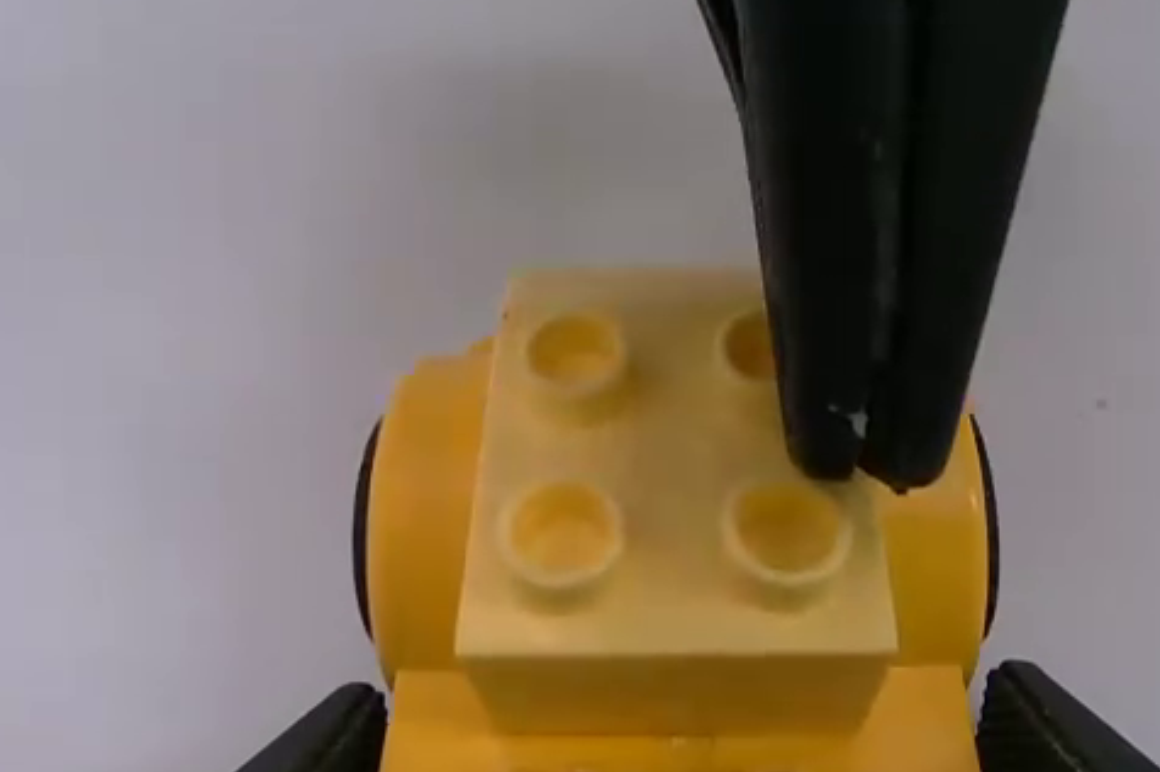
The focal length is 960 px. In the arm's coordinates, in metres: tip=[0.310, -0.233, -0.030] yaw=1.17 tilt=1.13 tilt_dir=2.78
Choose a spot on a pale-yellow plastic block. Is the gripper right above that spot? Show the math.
Pale-yellow plastic block: at (661, 583)
Spot straight below the gripper: (674, 729)
Gap right in the image ≈ 0.001 m
Gap up in the image ≈ -0.001 m
Image right, in the arm's axes = (cos(yaw), sin(yaw)) = (cos(1.17), sin(1.17)) = (0.390, 0.921)
Image up, in the arm's axes = (-sin(yaw), cos(yaw)) = (-0.921, 0.390)
Move = gap right × image right + gap up × image up = 0.001 × (0.390, 0.921) + (-0.001) × (-0.921, 0.390) = (0.001, 0.001) m
New position = tip + move = (0.310, -0.233) + (0.001, 0.001) = (0.311, -0.232) m
Length of the move = √(0.001² + 0.001²) = 0.001 m
Lined up (within 0.02 m)? 0.001 < 0.02, so yes
